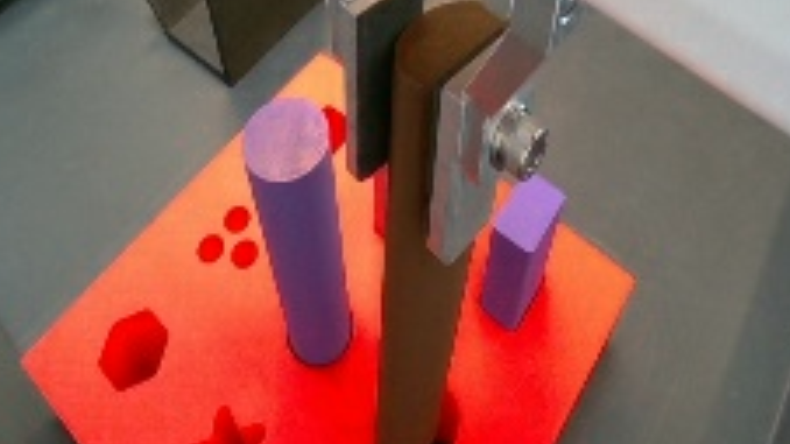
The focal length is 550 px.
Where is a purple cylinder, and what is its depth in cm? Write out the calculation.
Pixel: (288, 155)
Edges: (266, 236), (335, 227)
Span in pixels = √((335 - 266)² + (236 - 227)²) = 70 px
Physical span ≈ 2.7 cm
Depth = focal length · physical span / span in pixels = 550 · 2.7 / 70 = 21.2 cm
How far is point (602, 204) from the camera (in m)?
0.375
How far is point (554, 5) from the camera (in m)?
0.095
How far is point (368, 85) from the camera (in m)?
0.134
